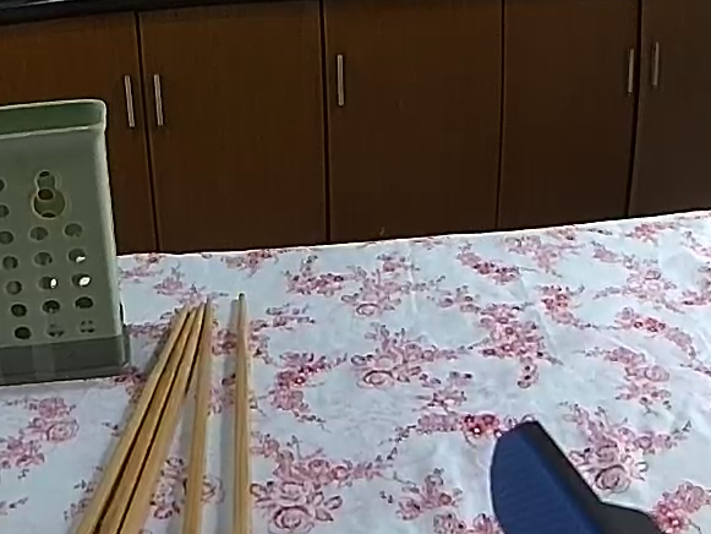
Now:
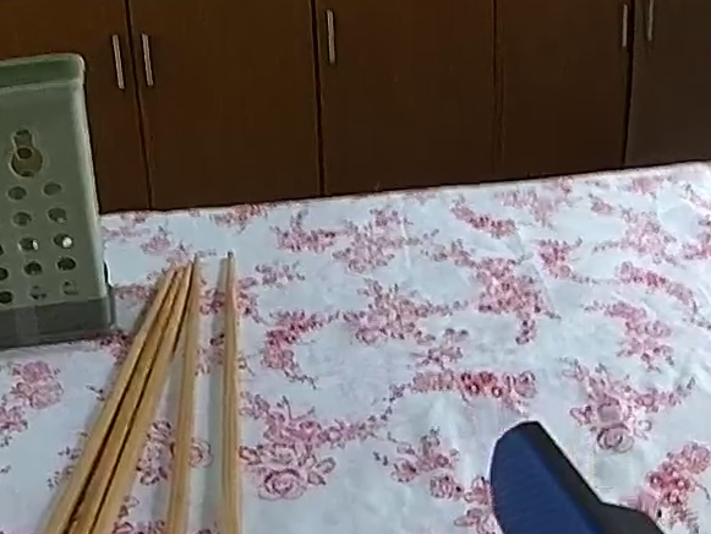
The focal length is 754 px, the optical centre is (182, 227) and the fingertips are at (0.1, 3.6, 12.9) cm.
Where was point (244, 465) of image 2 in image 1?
[255, 501]
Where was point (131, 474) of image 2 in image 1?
[145, 508]
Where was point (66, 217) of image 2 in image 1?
[85, 258]
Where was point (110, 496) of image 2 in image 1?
[125, 529]
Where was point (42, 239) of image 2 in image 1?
[61, 278]
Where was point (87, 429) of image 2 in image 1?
[102, 463]
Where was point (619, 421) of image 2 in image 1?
[617, 463]
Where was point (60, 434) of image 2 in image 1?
[76, 468]
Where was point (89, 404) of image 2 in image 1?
[105, 440]
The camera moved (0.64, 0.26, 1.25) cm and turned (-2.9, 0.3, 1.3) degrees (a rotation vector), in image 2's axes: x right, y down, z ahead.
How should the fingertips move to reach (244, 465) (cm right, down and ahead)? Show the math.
In image 1: (255, 501)
Lens distortion: too large to triangulate
Depth ≈ 30.6 cm
Right of the camera ≈ 2.6 cm
Down from the camera ≈ 10.0 cm
Offset = (right, down, depth) - fingertips = (2.6, 10.0, 30.6) - (0.1, 3.6, 12.9) = (2.5, 6.4, 17.7) cm
Is that point where the fingertips would close? no
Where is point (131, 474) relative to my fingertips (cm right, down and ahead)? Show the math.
In image 1: (145, 508)
Lens distortion: small
With the camera's turn undone = (145, 508) rotated by (2.9, -0.3, -1.3) degrees = (148, 466)
Shift in x = 148 - 131 = 17 px
Pixels from centre = 148 - 182 = -34 px
Depth = (focal length × move right - pixels from centre × move ahead) / shift = (754 × 0.64 - (-34) × 1.25) / 17 = (482.56 - (-42.5)) / 17 = 525.06 / 17 = 30.9 cm
Right of the camera ≈ -2.2 cm
Down from the camera ≈ 10.5 cm
Offset = (right, down, depth) - fingertips = (-2.2, 10.5, 30.9) - (0.1, 3.6, 12.9) = (-2.3, 6.9, 18.0) cm
Is that point where the fingertips would close? no
